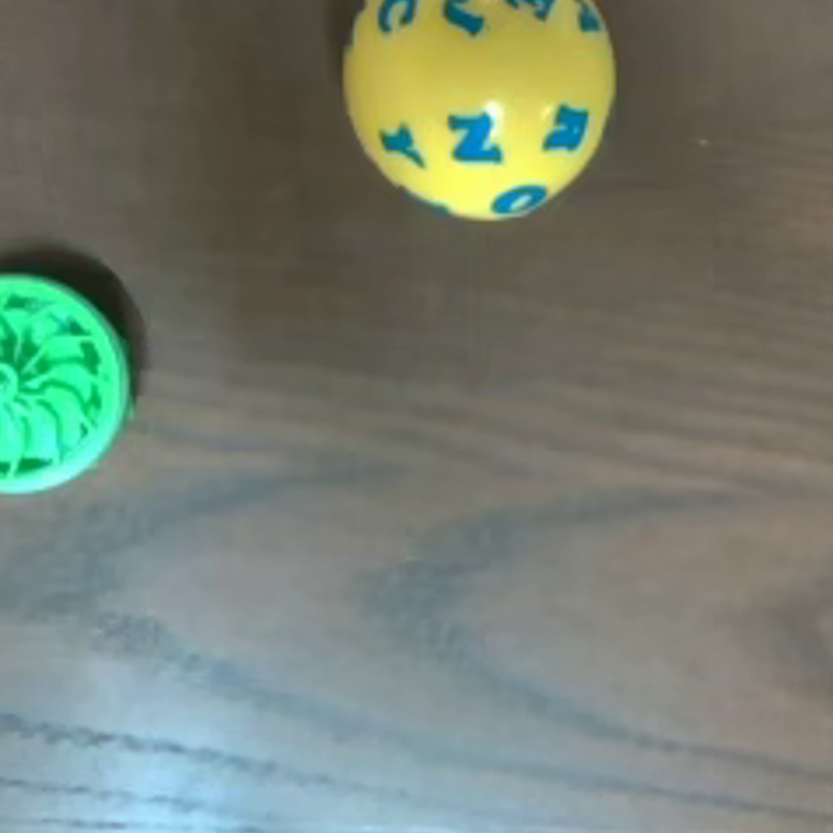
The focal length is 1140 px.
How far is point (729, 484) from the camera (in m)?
0.323
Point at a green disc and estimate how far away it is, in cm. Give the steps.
Position in the image: (12, 372)
Edges: (14, 274), (14, 491)
Size in pixels = 491 - 274 = 217 px
Real size ≈ 5.1 cm
Distance = focal length × real size / size in pixels = 1140 × 5.1 / 217 = 26.8 cm
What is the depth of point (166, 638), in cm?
29.7
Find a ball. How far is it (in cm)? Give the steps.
Position in the image: (477, 61)
Edges: (359, 15), (600, 135)
Size in pixels = √((600 - 359)² + (135 - 15)²) = 269 px
Real size ≈ 6.1 cm
Distance = focal length × real size / size in pixels = 1140 × 6.1 / 269 = 25.9 cm
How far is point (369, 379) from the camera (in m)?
0.306
